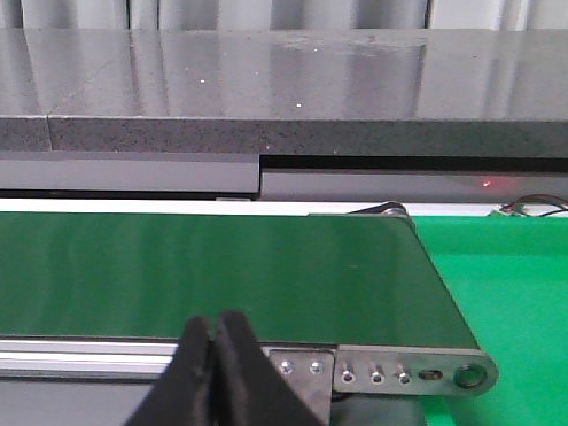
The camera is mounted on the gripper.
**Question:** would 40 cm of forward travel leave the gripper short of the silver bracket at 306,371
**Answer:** nope

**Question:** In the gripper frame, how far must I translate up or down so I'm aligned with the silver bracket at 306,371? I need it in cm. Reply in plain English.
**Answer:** Just 11.8 cm down.

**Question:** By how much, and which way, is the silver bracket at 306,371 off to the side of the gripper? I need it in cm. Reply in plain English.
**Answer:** 4.7 cm to the right, approximately.

